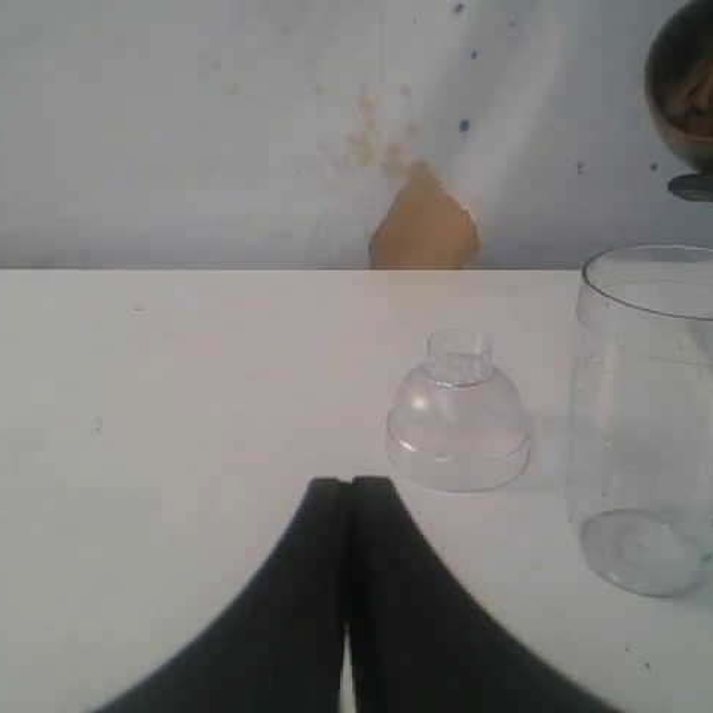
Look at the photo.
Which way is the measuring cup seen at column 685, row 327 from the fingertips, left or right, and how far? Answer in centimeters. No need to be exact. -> right 11 centimetres
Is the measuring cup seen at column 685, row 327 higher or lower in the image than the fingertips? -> higher
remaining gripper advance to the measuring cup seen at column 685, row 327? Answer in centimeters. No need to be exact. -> around 12 centimetres
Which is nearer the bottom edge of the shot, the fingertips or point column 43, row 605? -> point column 43, row 605
